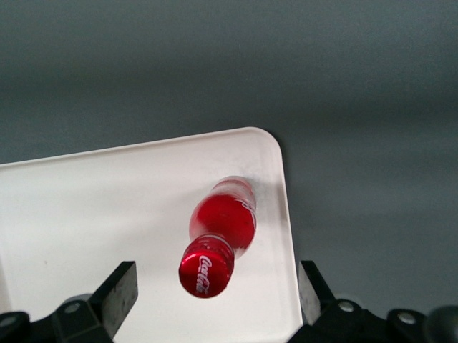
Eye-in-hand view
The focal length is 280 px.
Prompt: Could you estimate the x, y, z coordinates of the bottle relative to the camera? I'd like them in mm, and the axes are x right, y down, z forward.
Response: -6, 31, 186

